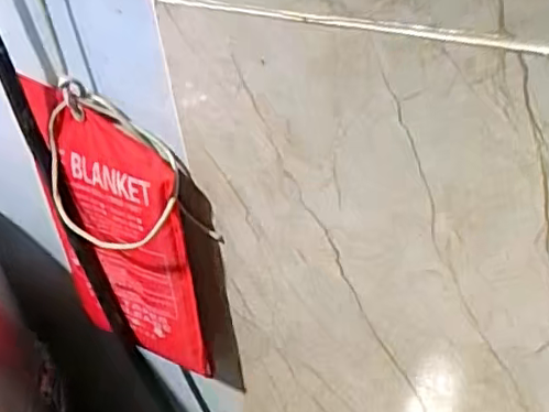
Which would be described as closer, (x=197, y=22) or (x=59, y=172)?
(x=197, y=22)

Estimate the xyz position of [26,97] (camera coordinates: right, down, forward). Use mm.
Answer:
(-251, -110, 681)

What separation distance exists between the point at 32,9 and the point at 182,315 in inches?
13.30

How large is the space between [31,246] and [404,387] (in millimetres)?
544

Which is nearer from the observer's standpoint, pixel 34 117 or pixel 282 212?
pixel 282 212

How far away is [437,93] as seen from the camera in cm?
41.8

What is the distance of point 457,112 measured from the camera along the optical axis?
0.424 m

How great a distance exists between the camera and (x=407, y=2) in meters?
0.416

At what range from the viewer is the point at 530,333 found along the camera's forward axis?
19.54 inches

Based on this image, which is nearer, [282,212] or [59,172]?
[282,212]

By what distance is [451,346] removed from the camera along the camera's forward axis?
0.564m

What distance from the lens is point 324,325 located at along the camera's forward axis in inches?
25.49

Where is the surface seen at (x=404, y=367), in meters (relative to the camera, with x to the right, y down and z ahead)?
(0.121, 0.151, 0.614)

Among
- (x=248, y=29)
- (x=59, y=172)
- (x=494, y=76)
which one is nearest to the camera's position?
(x=494, y=76)

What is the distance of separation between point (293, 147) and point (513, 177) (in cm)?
19.8

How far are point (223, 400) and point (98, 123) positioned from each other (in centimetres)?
40.4

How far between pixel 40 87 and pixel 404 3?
0.408 metres

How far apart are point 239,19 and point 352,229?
0.194 metres

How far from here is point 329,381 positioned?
691mm

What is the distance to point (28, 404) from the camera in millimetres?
802

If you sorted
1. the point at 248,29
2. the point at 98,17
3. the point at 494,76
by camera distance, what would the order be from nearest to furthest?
1. the point at 494,76
2. the point at 248,29
3. the point at 98,17

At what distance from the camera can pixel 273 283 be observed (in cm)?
65.2

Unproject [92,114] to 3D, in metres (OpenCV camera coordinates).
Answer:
(-0.175, -0.089, 0.645)
